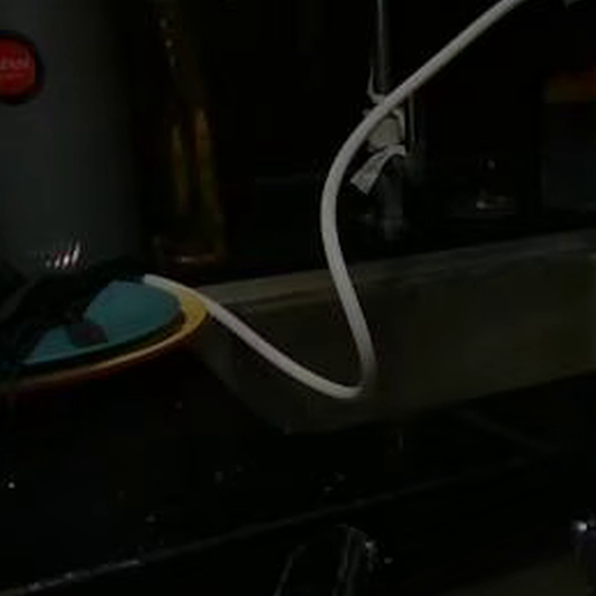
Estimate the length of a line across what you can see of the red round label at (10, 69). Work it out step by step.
Actual span: about 4.5 cm
Edges: (10, 33), (10, 104)
Apparent span = 104 - 33 = 71 px
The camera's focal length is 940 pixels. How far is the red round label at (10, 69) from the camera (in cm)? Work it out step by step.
Distance = focal length * actual span / apparent span = 940 * 4.5 / 71 = 59.6 cm
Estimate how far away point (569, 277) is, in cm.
88.7
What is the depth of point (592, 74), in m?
0.884
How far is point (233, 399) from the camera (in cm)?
44.9
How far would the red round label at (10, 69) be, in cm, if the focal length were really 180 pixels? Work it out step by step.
Distance = focal length * actual span / apparent span = 180 * 4.5 / 71 = 11.4 cm
